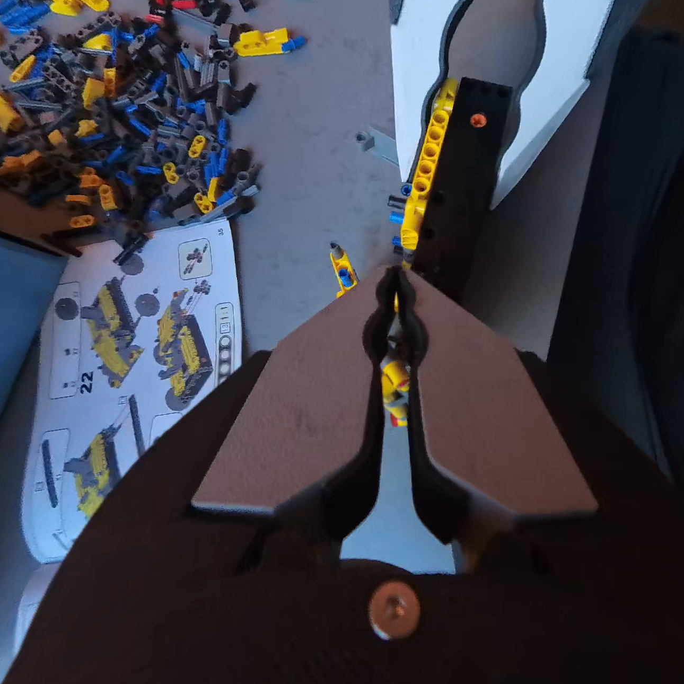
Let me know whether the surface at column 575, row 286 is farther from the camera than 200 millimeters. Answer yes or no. yes
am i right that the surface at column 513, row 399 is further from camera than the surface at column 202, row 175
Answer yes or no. no
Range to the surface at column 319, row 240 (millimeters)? about 255 millimeters
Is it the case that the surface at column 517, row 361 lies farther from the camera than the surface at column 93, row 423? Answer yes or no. no
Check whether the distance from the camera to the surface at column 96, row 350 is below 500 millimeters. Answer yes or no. yes
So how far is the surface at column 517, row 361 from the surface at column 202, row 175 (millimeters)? about 245 millimeters
